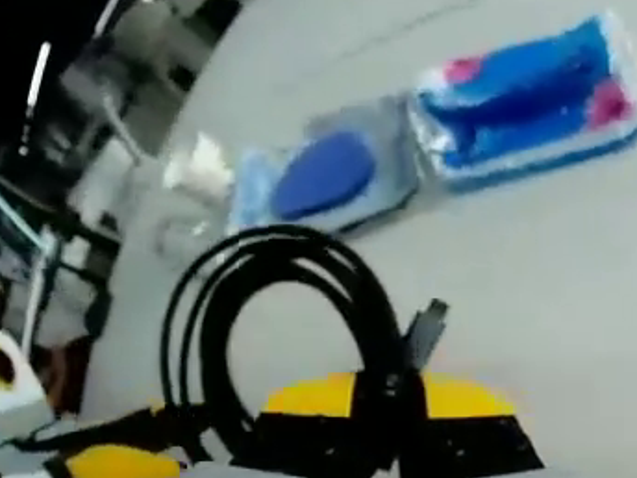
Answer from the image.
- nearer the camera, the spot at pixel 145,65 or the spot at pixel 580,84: The spot at pixel 580,84.
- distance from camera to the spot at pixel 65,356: 1613 mm.
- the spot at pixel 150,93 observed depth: 4138 mm.
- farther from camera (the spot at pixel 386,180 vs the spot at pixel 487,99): The spot at pixel 386,180.
